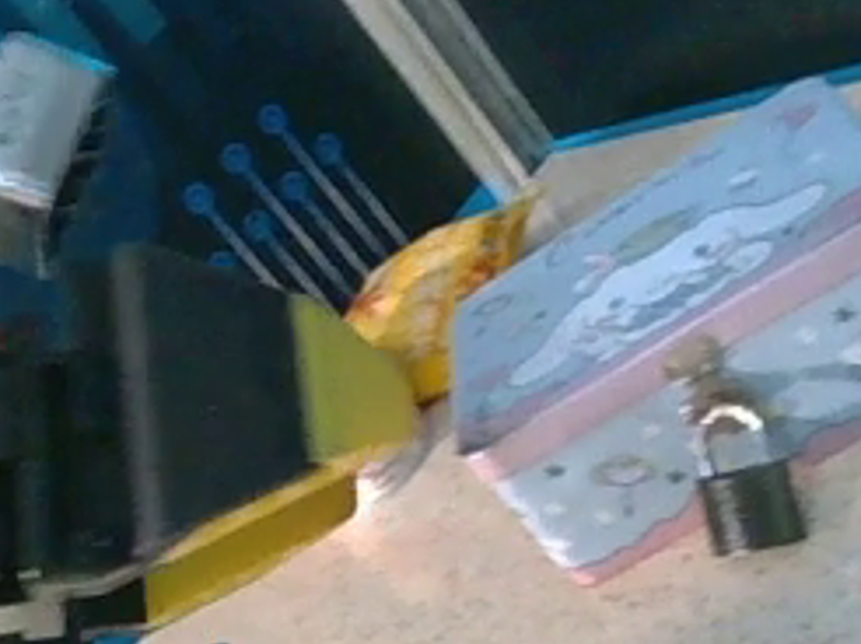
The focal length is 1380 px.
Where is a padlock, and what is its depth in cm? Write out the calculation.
Position in the image: (747, 488)
Endpoints: (709, 338), (762, 548)
Size in pixels = √((762 - 709)² + (548 - 338)²) = 217 px
True size ≈ 7.3 cm
Depth = focal length × true size / size in pixels = 1380 × 7.3 / 217 = 46.4 cm
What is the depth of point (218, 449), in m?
0.26
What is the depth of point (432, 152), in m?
0.92
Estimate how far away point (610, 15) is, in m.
0.80
